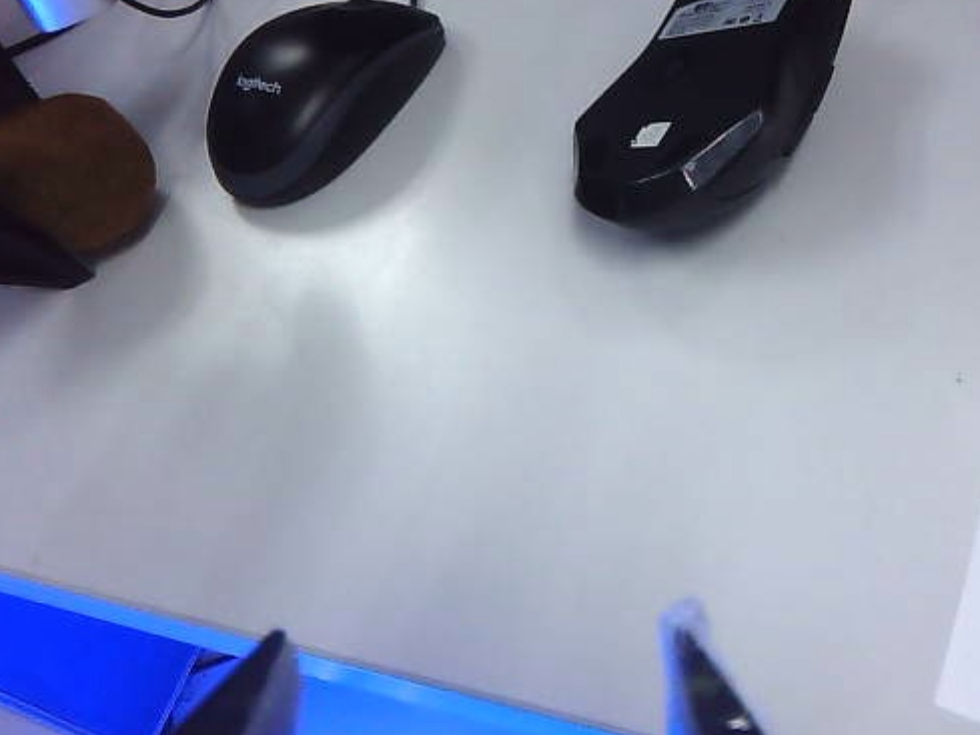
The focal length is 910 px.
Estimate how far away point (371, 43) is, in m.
0.335
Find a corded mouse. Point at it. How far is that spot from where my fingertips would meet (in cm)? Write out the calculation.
Where the fingertips would meet: pixel (481, 642), depth ≈ 9.6 cm
Corded mouse: pixel (311, 85), depth ≈ 31.9 cm
Ahead = object depth - fingertip depth = 31.9 - 9.6 = 22.3 cm
Right of the fingertips ≈ -8.0 cm
Down from the fingertips ≈ -10.8 cm
Total distance = sqrt(ahead^2 + right^2 + down^2) = sqrt(22.3^2 + (-8.0)^2 + (-10.8)^2) = 26.0 cm
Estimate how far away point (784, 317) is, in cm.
26.7
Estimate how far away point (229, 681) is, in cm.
8.6
